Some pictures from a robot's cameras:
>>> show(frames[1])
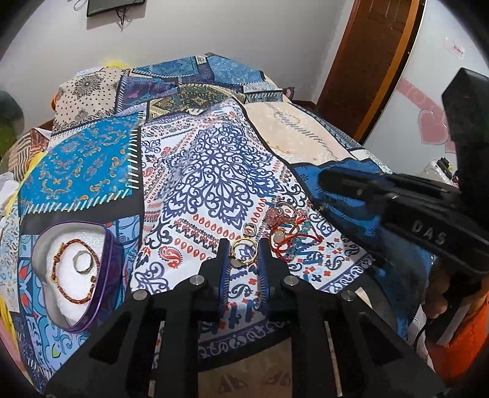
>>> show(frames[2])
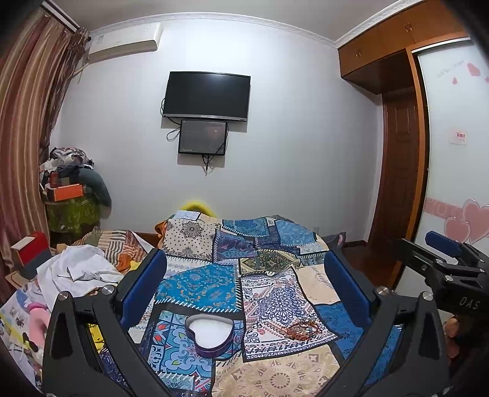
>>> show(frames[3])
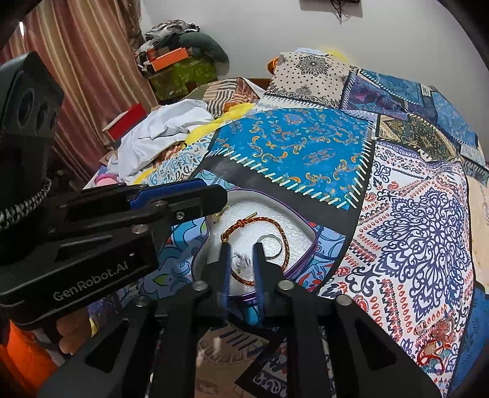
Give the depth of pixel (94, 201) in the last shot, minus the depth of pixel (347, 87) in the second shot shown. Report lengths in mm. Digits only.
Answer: -1596
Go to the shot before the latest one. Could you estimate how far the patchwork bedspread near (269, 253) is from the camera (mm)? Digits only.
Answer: 725
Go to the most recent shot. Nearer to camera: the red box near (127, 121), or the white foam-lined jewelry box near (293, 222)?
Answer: white foam-lined jewelry box
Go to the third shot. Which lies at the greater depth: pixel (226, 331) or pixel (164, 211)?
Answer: pixel (226, 331)
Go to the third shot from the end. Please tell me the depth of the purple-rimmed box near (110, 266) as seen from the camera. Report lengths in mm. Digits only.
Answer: 112
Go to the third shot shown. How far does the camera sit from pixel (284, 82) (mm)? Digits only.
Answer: 461
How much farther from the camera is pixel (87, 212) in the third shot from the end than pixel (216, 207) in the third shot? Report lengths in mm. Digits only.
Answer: 38
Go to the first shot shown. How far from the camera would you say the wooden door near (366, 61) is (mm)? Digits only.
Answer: 1152
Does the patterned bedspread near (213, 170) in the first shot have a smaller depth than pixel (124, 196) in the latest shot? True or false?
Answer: false
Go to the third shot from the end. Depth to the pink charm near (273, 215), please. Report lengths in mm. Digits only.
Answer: 153
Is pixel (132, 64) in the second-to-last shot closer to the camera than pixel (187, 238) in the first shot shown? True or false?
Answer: false
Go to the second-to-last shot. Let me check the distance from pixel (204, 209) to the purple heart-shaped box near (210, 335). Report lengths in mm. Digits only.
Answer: 1404
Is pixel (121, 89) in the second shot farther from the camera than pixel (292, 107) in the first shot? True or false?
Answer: true
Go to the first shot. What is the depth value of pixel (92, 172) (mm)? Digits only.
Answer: 187
